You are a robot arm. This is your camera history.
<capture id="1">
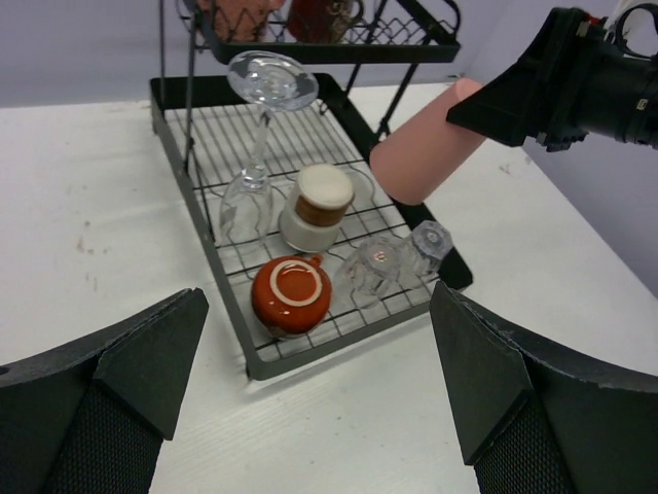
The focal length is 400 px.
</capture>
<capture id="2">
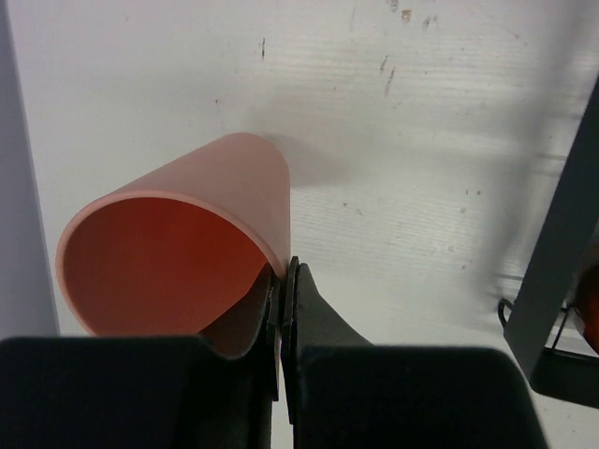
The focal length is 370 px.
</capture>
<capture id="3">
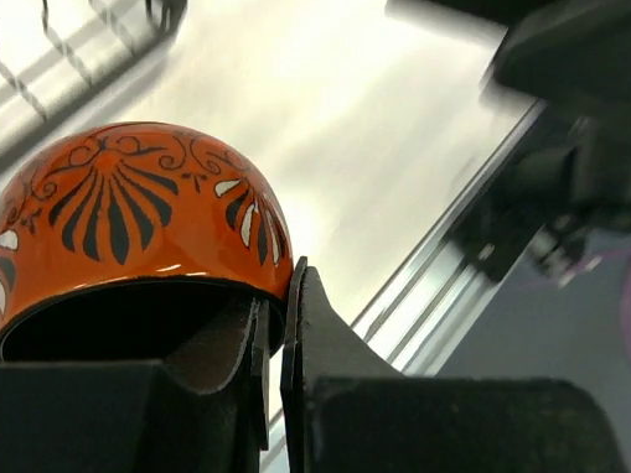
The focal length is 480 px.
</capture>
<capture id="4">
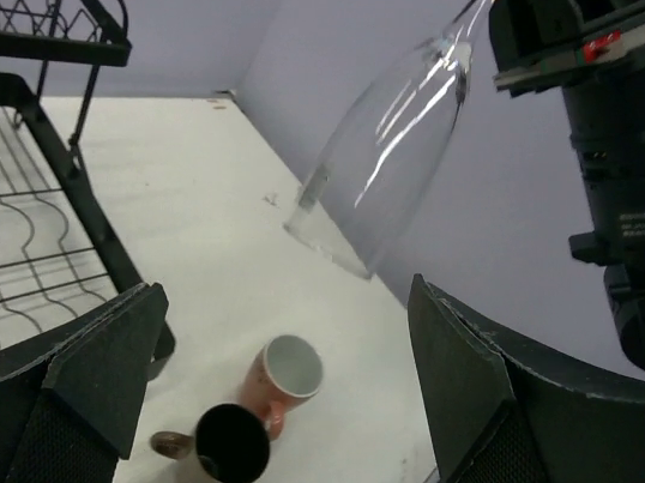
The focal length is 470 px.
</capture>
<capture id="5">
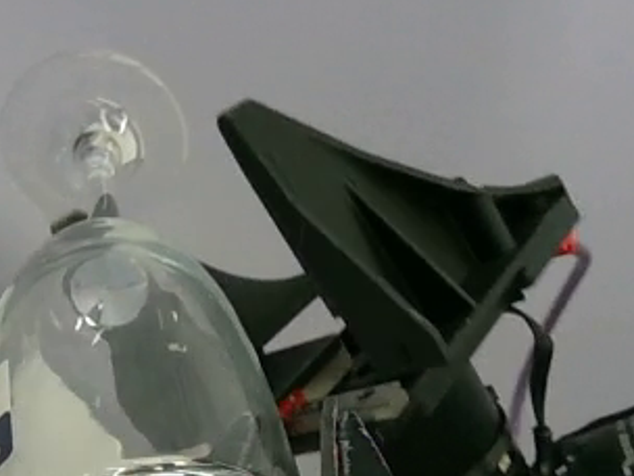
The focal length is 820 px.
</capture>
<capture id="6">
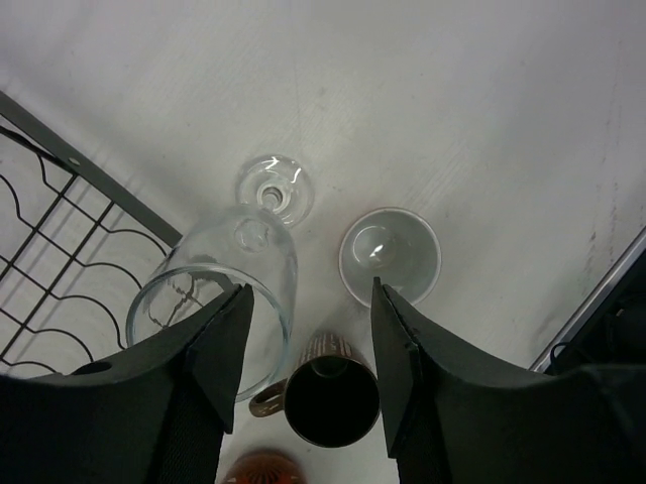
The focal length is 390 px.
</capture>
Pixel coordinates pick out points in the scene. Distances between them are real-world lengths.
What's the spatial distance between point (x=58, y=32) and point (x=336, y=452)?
As the crow flies, point (x=58, y=32) to point (x=336, y=452) is 433 millimetres.
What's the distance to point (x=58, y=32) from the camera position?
Relative to the camera, point (x=58, y=32) sits at a depth of 318 millimetres.
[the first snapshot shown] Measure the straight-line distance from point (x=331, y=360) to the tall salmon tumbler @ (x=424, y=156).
The tall salmon tumbler @ (x=424, y=156) lies at a distance from point (x=331, y=360) of about 242 millimetres.
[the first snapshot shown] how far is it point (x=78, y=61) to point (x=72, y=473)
As the crow flies, point (x=78, y=61) to point (x=72, y=473) is 618 millimetres.
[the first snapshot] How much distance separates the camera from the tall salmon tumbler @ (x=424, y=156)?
In camera coordinates, the tall salmon tumbler @ (x=424, y=156) has a depth of 413 millimetres.
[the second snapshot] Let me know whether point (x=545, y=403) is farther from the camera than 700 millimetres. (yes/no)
No.
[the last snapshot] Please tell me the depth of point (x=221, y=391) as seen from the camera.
Point (x=221, y=391) appears at a camera distance of 111 millimetres.
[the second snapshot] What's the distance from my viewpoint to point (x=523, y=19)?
Point (x=523, y=19) is at a depth of 219 millimetres.
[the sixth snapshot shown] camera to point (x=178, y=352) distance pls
The estimated depth of point (x=178, y=352) from the camera is 85 millimetres.
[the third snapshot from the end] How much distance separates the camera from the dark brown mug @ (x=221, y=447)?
Seen from the camera, the dark brown mug @ (x=221, y=447) lies at a depth of 417 millimetres.
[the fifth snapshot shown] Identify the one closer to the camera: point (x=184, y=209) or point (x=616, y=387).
Between point (x=184, y=209) and point (x=616, y=387), the one that comes first in depth is point (x=616, y=387).
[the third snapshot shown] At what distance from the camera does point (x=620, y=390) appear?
As far as I can tell, point (x=620, y=390) is 532 millimetres from the camera.
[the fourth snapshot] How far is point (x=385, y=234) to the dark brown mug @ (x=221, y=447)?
A string stretched from point (x=385, y=234) to the dark brown mug @ (x=221, y=447) would measure 304 millimetres.
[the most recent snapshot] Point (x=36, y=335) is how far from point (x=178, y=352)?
The 3D distance between point (x=178, y=352) and point (x=36, y=335) comes to 334 millimetres.
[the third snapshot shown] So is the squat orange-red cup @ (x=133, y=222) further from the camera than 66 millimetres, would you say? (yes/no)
Yes.
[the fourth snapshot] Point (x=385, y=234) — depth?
The camera sees point (x=385, y=234) at a depth of 212 millimetres.
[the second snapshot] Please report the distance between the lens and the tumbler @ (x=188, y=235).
The camera sees the tumbler @ (x=188, y=235) at a depth of 199 millimetres.
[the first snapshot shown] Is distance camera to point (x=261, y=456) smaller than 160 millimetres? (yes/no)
No.
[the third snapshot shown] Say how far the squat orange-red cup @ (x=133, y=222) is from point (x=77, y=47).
The straight-line distance between the squat orange-red cup @ (x=133, y=222) and point (x=77, y=47) is 262 millimetres.
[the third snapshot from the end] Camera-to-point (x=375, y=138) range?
The camera is separated from point (x=375, y=138) by 210 millimetres.
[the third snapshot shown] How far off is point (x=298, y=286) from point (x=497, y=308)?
Taking depth into account, point (x=497, y=308) and point (x=298, y=286) are 379 millimetres apart.
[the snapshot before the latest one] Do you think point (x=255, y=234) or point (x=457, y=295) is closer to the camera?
Between point (x=255, y=234) and point (x=457, y=295), the one closer to the camera is point (x=457, y=295).
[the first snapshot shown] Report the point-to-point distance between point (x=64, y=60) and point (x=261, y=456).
Straight-line distance, point (x=64, y=60) to point (x=261, y=456): 550 millimetres.
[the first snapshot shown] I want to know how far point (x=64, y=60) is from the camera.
Measured from the camera, point (x=64, y=60) is 523 millimetres away.
